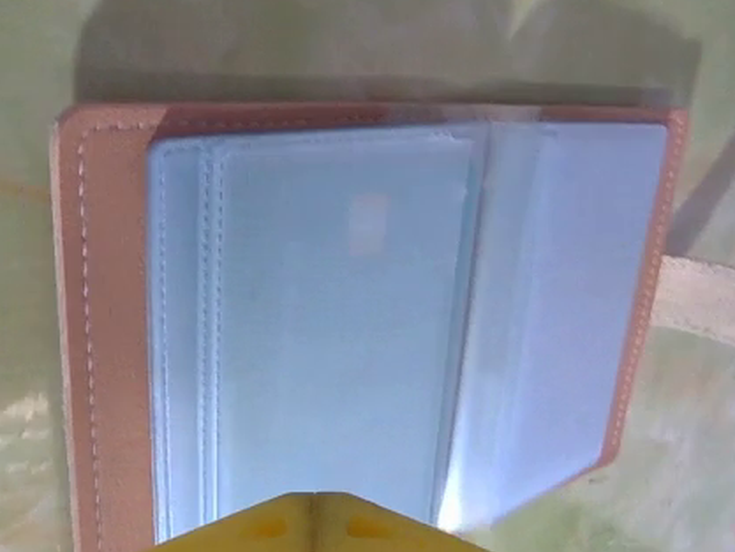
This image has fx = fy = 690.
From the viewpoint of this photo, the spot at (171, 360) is 10.5 cm away.
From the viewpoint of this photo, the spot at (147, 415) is 10.7 cm away.
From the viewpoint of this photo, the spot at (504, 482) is 17.1 cm away.
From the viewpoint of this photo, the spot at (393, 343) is 13.2 cm away.
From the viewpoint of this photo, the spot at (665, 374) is 23.8 cm away.
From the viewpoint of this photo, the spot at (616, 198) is 16.6 cm away.
